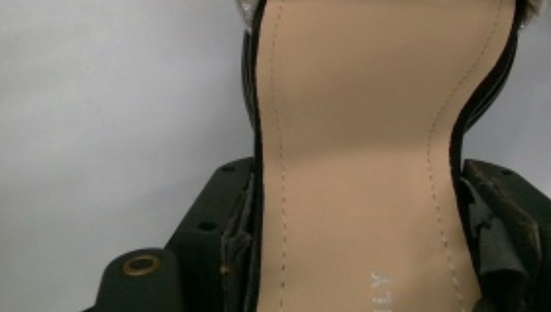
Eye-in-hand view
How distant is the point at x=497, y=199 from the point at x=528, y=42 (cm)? 11.3cm
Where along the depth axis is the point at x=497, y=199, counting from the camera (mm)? 77mm
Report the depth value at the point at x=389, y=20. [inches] 4.4in
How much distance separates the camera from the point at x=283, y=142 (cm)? 9.4cm
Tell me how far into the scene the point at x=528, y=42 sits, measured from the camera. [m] 0.159m
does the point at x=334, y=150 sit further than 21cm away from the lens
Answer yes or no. no
